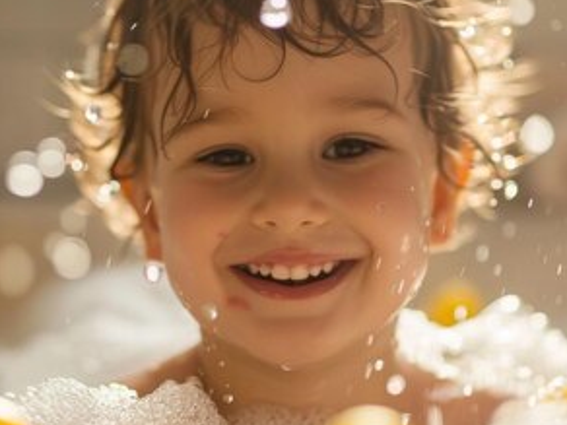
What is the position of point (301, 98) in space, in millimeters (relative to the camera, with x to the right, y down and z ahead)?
(15, -92, 1194)

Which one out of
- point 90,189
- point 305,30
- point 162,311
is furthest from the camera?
point 162,311

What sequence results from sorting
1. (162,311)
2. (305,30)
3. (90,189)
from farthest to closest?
1. (162,311)
2. (90,189)
3. (305,30)

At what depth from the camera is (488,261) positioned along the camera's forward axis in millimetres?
2092

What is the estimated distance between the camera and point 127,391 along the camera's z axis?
50.3 inches

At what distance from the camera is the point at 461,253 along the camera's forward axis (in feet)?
6.76

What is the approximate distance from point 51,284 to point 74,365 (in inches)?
18.0

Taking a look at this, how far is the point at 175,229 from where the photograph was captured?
126 cm

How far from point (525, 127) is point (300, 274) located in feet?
4.31

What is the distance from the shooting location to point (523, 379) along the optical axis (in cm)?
155

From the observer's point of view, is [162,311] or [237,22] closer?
[237,22]

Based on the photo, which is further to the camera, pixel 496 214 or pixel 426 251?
pixel 496 214

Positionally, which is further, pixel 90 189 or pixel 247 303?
pixel 90 189

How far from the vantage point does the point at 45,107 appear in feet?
7.93

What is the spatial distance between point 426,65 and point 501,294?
0.80 m

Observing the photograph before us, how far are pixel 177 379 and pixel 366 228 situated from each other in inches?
9.6

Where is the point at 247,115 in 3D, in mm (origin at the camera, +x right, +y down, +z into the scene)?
(-29, -78, 1200)

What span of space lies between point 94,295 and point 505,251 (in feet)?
2.00

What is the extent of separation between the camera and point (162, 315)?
6.90 ft

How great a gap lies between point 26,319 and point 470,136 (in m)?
1.03

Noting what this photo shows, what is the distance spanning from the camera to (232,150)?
4.00ft

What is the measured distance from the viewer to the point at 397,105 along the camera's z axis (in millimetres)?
1250

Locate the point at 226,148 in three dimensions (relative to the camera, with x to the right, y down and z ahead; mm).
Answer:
(-47, -53, 1219)
